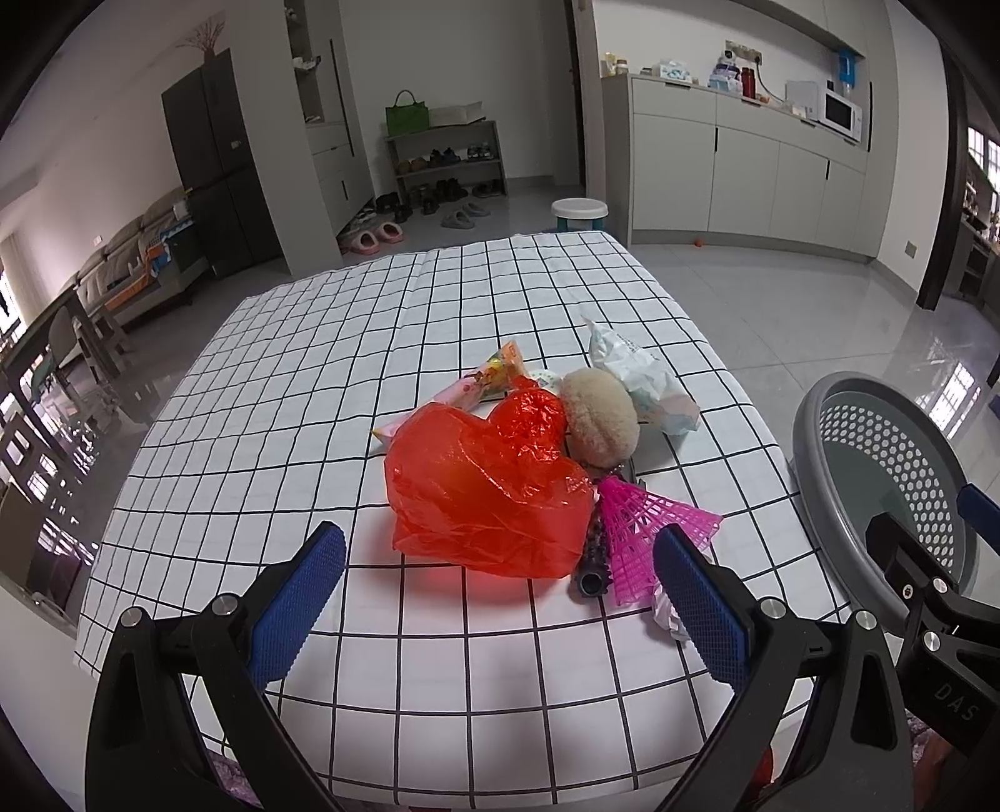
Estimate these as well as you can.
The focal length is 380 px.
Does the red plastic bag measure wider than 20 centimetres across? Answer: no
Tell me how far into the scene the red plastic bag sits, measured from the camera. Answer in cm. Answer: 14.6 centimetres from the camera.
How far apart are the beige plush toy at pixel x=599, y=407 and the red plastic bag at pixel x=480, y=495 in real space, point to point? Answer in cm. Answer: They're about 10.4 centimetres apart.
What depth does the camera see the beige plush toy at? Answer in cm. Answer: Estimated at 21.9 centimetres.
